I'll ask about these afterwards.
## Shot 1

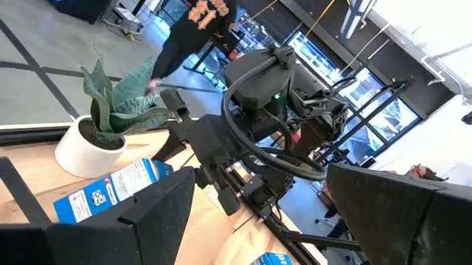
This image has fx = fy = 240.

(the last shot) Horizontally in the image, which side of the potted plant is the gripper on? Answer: right
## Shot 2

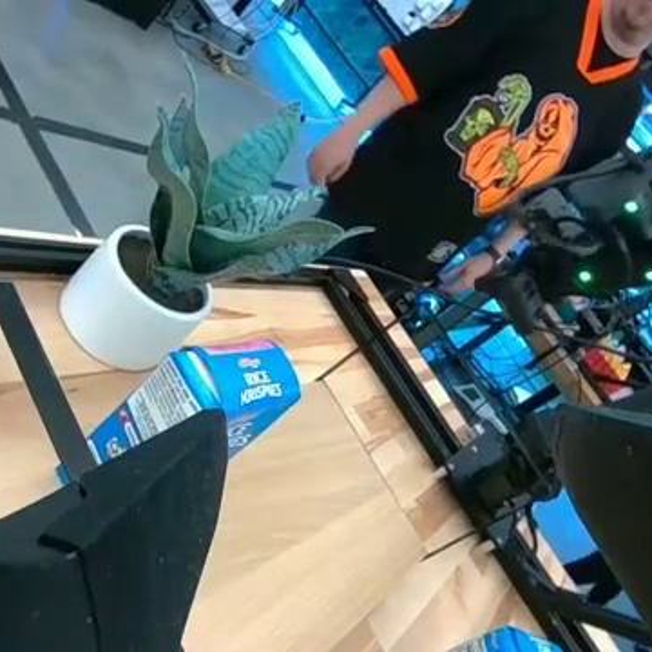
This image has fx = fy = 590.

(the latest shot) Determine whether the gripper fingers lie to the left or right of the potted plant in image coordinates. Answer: right
